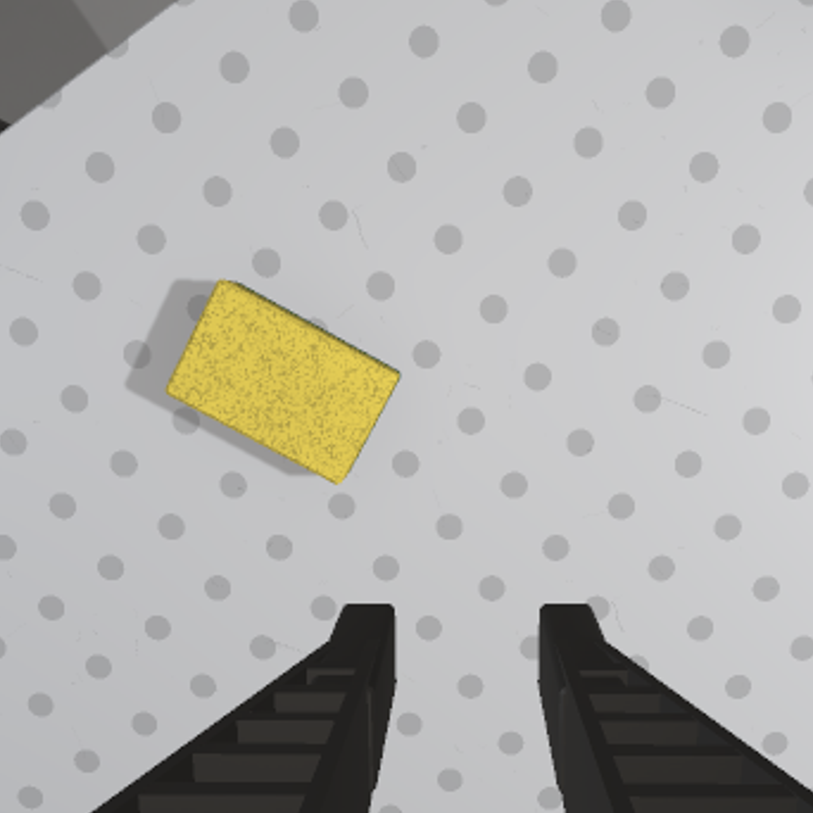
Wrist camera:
the sponge offset from fingertips: Left by 8 cm, up by 3 cm, forward by 20 cm
point column 288, row 395 horizontal side vs hand: Left
Image-frame vertical shift to point the fingers at point column 288, row 395: Up
jaw tips to point column 288, row 395 forward along the gripper's axis: 20 cm
